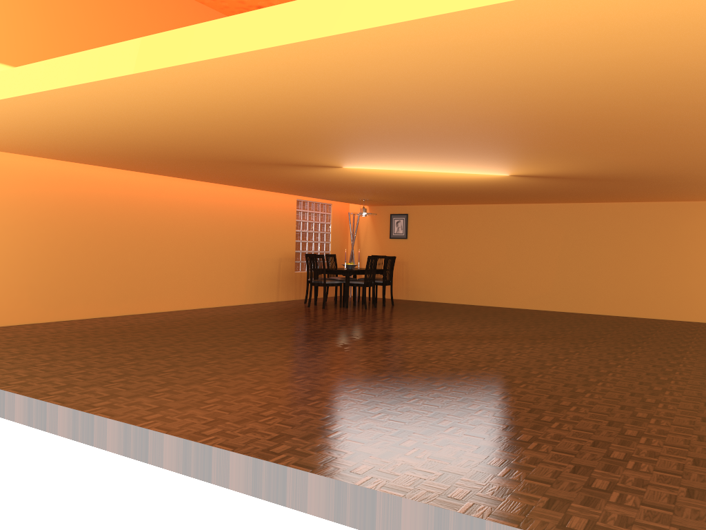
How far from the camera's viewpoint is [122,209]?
24.4 ft

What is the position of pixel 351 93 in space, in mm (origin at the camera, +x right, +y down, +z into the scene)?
(-5, -906, 3232)

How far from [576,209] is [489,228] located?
56.7 inches

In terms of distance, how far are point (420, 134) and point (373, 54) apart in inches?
69.5

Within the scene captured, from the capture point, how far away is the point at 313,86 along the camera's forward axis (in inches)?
123

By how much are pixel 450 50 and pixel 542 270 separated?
7857 mm

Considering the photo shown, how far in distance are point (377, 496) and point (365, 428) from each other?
780 mm

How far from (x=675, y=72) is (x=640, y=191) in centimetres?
537

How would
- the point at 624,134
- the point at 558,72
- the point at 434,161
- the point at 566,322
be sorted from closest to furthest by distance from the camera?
the point at 558,72
the point at 624,134
the point at 434,161
the point at 566,322

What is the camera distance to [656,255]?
897 centimetres

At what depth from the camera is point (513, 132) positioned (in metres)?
4.16

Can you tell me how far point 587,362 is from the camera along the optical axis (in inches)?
202

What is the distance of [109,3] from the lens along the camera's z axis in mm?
7167

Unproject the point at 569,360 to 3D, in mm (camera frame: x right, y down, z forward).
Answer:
(1845, 812, 5201)

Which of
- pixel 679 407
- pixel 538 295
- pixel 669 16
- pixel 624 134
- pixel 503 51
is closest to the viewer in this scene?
pixel 669 16

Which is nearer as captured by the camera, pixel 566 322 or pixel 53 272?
pixel 53 272

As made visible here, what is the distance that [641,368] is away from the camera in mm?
4941

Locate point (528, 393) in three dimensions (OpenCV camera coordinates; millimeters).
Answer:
(1125, 824, 3919)

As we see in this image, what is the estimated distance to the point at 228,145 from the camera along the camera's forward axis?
16.5 feet

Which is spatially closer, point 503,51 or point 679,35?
point 679,35

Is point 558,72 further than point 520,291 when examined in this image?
No

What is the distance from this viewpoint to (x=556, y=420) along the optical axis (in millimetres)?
3301

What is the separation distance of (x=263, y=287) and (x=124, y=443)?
22.0ft
